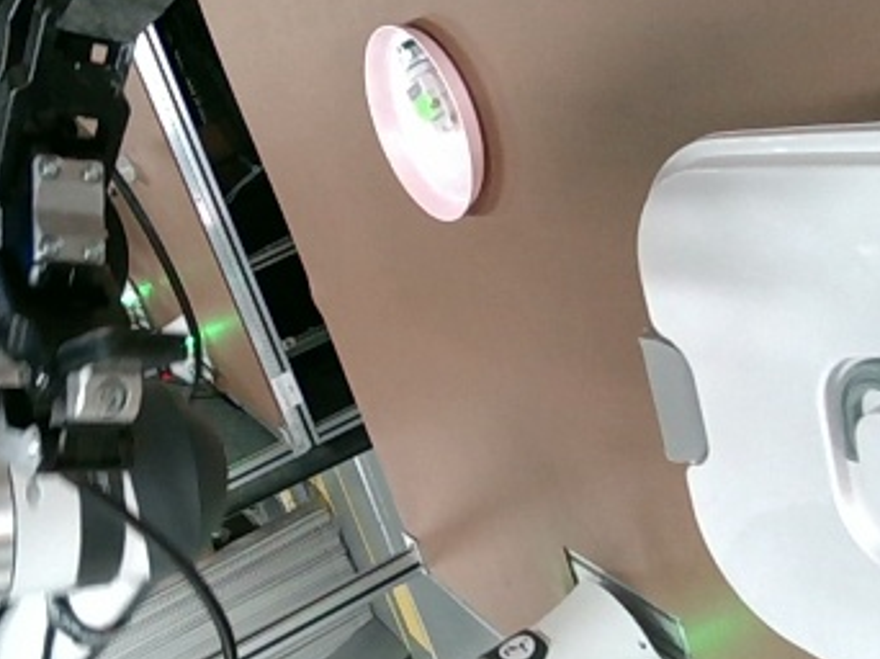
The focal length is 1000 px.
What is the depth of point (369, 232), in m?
1.202
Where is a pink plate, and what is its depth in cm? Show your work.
Pixel: (420, 106)
Edges: (394, 28), (458, 218)
Size in pixels = sqrt((458 - 394)^2 + (218 - 28)^2) = 200 px
Actual size ≈ 17.7 cm
Depth = focal length * actual size / size in pixels = 1000 * 17.7 / 200 = 88.5 cm
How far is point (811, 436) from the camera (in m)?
0.382
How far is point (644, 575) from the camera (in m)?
0.934
